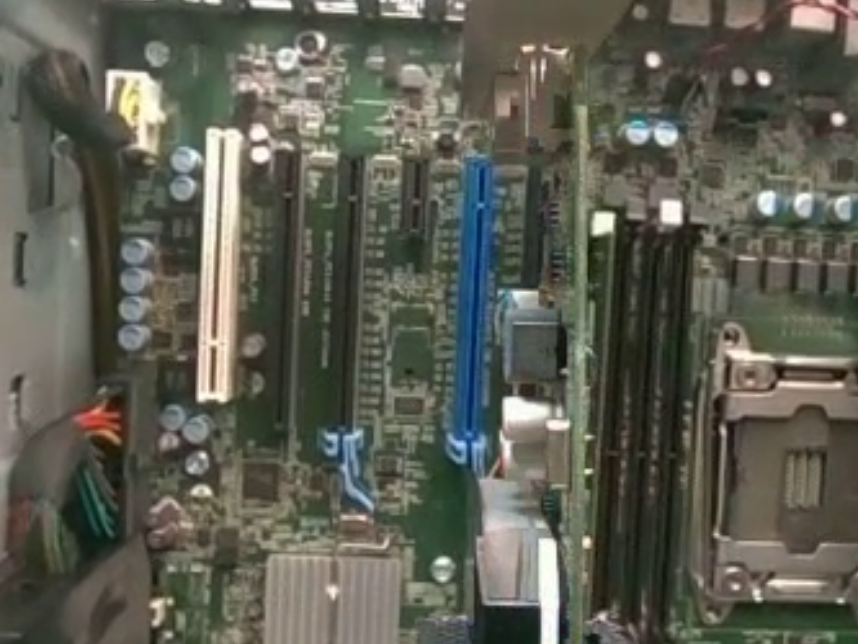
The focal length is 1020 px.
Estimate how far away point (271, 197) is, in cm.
32.8
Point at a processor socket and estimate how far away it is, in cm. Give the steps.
Pixel: (800, 439)
Edges: (796, 601), (806, 359)
Size in the image = sqrt((806 - 796)**2 + (601 - 359)**2) = 242 px
Physical size ~ 8.2 cm
Depth = focal length * physical size / size in the image = 1020 * 8.2 / 242 = 34.6 cm
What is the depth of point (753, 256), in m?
0.338
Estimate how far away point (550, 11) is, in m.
0.129
